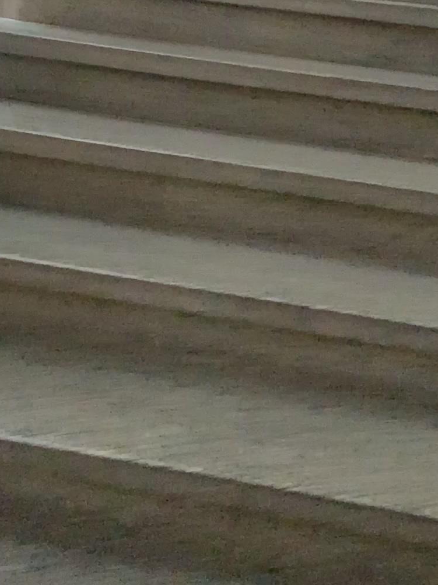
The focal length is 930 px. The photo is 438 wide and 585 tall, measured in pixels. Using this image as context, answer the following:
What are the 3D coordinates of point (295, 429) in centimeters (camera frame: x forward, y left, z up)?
(144, -12, -21)

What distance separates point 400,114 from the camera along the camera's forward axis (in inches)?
78.3

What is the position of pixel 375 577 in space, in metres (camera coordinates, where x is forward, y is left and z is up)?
(1.33, -0.22, -0.40)

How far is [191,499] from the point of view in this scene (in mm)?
1333

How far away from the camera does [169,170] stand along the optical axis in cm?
182

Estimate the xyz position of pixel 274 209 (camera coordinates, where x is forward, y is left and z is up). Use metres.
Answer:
(1.81, -0.11, 0.16)

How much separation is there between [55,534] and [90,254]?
0.50 metres

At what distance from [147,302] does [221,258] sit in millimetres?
193

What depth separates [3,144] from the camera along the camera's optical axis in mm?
1861

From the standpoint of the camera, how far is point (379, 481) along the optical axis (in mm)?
1311

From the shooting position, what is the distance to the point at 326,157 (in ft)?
5.97

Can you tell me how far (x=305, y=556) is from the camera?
1347mm

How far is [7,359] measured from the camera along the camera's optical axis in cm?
157

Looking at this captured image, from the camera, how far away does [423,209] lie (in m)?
1.75
